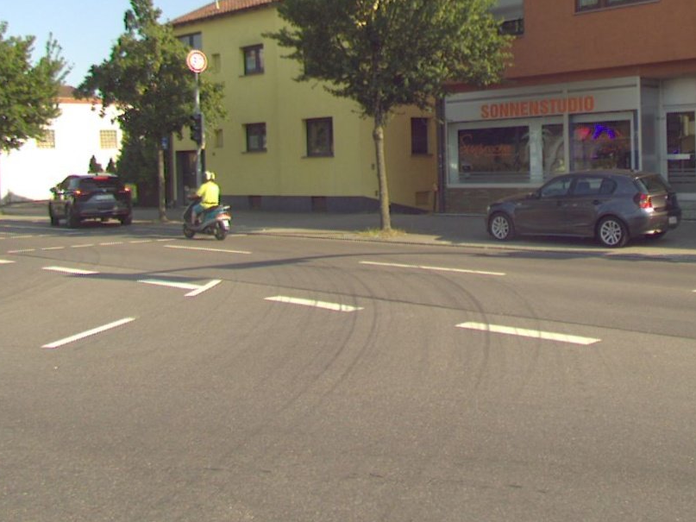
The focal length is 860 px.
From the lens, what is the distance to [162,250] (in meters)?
19.3

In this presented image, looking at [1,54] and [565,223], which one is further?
[1,54]

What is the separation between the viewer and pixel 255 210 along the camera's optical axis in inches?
1241

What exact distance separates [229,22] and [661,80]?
17014 mm

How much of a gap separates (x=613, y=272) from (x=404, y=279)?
3.27 metres

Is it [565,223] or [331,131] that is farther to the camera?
[331,131]

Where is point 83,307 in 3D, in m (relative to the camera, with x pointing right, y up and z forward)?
(-3.14, -0.51, 10.81)

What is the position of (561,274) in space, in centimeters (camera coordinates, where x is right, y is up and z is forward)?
(326, -21, 1291)

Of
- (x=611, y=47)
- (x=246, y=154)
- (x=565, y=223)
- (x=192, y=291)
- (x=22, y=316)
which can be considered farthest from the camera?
(x=246, y=154)

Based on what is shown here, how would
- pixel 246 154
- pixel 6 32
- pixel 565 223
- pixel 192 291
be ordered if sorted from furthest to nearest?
pixel 6 32 → pixel 246 154 → pixel 565 223 → pixel 192 291

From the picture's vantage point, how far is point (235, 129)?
104ft

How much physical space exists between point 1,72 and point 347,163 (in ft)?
53.6

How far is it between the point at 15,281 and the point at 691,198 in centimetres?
1494

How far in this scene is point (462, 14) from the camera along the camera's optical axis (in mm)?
18312

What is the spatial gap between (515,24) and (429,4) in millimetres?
4134

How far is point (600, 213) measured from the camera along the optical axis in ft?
51.8

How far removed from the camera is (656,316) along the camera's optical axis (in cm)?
899

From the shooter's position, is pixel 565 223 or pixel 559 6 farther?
pixel 559 6

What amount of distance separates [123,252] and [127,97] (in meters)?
9.98

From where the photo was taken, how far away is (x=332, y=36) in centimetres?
2187

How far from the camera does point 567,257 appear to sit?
15.7m

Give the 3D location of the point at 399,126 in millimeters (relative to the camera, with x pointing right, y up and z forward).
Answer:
(1736, 4353, 28441)

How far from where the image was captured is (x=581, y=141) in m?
21.6
